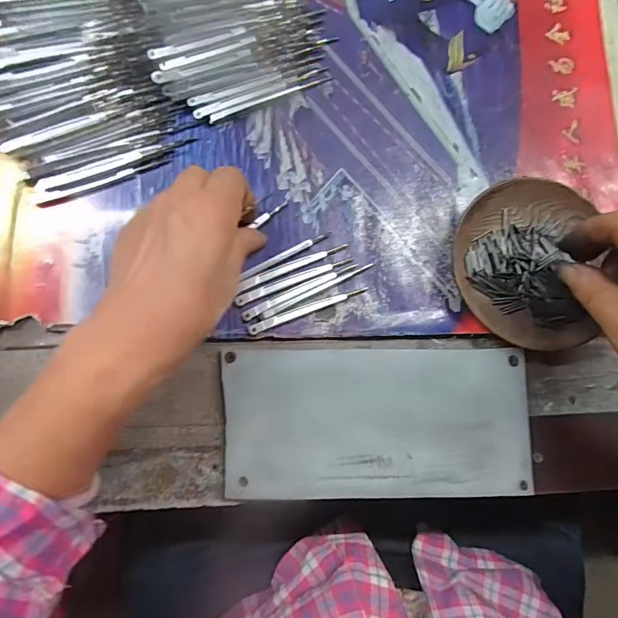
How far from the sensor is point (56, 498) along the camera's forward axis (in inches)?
7.69

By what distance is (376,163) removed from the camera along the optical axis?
30.2cm

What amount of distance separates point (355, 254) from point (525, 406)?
15.3 centimetres

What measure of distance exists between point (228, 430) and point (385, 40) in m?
0.308

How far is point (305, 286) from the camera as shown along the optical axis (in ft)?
0.935

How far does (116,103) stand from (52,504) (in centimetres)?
24.8

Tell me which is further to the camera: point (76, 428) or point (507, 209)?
point (507, 209)

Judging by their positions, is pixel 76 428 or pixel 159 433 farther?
pixel 159 433

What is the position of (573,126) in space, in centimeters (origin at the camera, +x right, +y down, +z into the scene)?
(20.3, -14.0, 31.7)

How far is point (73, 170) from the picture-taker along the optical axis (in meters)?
0.281

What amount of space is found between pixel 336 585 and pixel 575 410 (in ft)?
0.692

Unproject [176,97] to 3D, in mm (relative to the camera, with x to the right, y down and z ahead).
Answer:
(-93, -149, 291)

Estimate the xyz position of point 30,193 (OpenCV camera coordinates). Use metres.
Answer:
(-0.191, -0.079, 0.283)

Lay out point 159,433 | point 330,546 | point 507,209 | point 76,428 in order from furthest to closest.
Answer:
1. point 330,546
2. point 507,209
3. point 159,433
4. point 76,428

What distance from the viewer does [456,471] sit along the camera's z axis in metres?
0.268

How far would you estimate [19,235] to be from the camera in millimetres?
278

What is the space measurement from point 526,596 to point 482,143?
35.1 centimetres

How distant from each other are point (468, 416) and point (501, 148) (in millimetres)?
200

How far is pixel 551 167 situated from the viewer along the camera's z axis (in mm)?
309

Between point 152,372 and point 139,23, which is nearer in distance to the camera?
point 152,372

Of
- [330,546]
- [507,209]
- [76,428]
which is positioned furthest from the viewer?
[330,546]

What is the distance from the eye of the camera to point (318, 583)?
31.9 centimetres

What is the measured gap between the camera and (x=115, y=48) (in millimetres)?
278
